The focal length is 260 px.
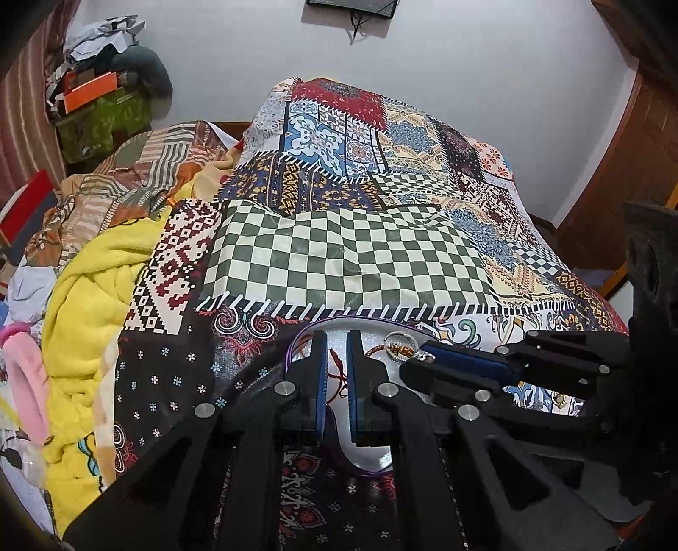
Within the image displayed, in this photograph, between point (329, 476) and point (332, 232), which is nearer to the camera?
point (329, 476)

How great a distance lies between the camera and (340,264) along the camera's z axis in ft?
0.694

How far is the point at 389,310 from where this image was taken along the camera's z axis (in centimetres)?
19.7

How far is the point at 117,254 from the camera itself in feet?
0.692

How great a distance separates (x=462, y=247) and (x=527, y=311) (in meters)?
0.098

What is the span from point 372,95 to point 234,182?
1.544 feet

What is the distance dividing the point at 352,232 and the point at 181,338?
174 mm

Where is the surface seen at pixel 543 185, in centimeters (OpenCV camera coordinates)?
(158.7, -67.7, 148.2)

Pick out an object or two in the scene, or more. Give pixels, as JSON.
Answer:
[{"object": "red cord", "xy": [336, 360]}, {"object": "yellow blanket", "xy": [81, 305]}]

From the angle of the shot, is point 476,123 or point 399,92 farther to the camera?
point 476,123

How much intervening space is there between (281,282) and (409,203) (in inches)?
9.20

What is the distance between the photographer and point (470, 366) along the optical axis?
11.4 centimetres

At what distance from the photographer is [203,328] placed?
15.5cm

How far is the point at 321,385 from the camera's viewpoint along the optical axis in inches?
3.15

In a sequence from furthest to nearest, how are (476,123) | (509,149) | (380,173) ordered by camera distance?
(509,149), (476,123), (380,173)

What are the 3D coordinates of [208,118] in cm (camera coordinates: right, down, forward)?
(-73.7, -86.7, 113.9)

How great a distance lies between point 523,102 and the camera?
3.355 ft

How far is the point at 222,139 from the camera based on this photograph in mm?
674
